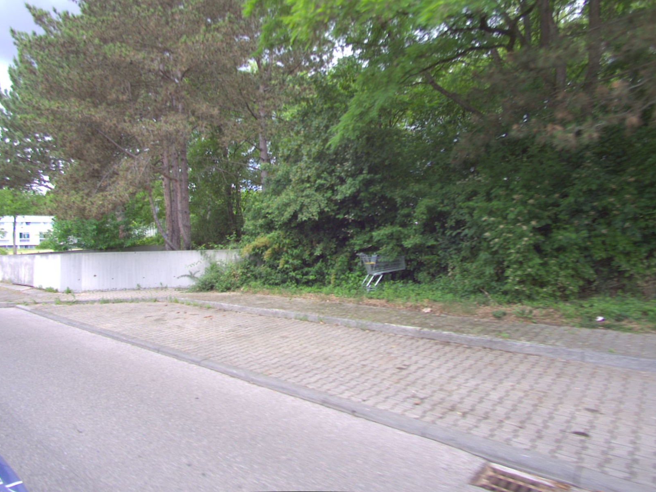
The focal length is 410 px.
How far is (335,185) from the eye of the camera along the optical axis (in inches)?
391

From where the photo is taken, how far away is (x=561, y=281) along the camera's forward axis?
7.07 m

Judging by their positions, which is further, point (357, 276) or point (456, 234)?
point (357, 276)

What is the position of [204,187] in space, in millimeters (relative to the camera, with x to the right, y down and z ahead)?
(-7861, -3582, 25596)

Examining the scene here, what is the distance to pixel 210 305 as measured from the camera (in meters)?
9.18

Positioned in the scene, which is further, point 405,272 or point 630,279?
point 405,272

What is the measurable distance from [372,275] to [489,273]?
273 cm

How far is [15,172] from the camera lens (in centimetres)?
2127

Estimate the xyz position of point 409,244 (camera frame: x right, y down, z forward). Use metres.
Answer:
(1.69, -0.03, 8.67)

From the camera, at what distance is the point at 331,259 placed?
11.0 metres

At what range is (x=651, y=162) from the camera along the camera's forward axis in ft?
22.2

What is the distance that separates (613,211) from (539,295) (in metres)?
1.83

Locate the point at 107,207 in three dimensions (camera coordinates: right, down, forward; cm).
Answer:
(-556, -95, 1001)

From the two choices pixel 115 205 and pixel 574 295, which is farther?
pixel 115 205

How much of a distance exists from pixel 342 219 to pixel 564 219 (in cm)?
499

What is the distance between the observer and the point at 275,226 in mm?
11781

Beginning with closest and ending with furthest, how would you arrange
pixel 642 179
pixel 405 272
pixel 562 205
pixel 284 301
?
pixel 642 179, pixel 562 205, pixel 284 301, pixel 405 272

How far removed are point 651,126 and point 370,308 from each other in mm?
5443

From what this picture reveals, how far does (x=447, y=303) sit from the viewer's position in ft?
24.9

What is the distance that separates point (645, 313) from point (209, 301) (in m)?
8.05

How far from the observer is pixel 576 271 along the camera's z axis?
6.99m

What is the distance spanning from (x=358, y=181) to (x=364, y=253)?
170 cm

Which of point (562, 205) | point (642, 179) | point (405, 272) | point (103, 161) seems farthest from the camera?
point (103, 161)
